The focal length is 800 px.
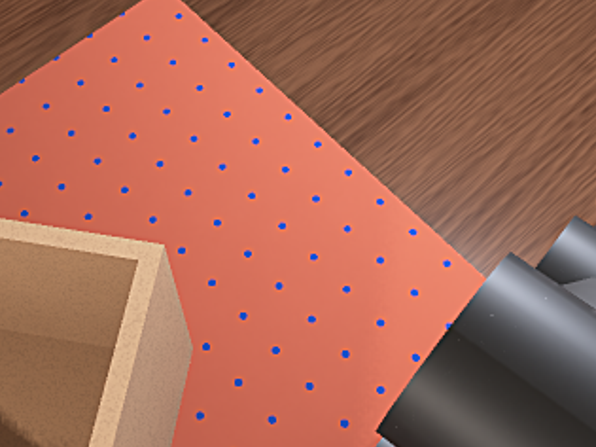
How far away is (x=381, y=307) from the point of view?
29.49 inches

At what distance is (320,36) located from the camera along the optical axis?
167.4 centimetres

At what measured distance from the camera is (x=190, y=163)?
2.671 ft

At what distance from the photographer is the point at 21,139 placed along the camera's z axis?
2.695 ft

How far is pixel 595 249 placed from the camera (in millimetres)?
488

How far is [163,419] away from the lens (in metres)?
0.628

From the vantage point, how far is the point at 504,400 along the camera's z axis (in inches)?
11.93

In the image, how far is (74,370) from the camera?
70.8 centimetres
